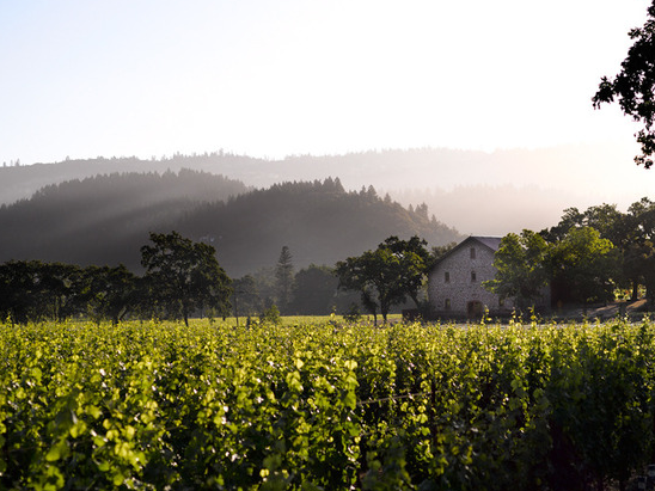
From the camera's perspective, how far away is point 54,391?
24.1 ft

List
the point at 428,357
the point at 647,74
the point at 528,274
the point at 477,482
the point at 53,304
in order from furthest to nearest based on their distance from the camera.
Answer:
the point at 53,304 → the point at 528,274 → the point at 647,74 → the point at 428,357 → the point at 477,482

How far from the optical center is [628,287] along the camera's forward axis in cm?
6967

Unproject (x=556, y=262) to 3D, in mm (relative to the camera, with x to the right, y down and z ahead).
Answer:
(21913, 1602, 60607)

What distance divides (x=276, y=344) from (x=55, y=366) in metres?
4.07

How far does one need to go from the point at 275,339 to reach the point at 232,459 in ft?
31.3

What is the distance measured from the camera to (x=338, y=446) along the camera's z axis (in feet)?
20.1

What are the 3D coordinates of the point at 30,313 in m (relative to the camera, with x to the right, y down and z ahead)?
(-30.92, 7.12, 70.91)

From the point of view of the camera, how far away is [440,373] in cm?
944

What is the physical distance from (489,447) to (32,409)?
14.0 feet

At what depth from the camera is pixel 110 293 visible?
71097 mm

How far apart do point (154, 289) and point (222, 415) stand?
2489 inches

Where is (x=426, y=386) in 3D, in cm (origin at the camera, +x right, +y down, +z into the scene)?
(137, 195, 891)

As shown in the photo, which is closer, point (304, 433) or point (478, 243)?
point (304, 433)

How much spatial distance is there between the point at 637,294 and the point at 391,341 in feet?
209

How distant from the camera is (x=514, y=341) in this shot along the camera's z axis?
11210 mm

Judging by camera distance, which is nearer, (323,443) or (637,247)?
(323,443)

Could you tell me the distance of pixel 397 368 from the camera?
39.9ft

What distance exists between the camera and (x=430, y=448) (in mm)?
5752

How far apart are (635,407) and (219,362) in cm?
598

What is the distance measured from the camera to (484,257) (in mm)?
65861

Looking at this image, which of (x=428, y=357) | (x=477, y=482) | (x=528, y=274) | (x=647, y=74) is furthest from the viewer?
(x=528, y=274)

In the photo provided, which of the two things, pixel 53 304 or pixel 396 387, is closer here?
pixel 396 387
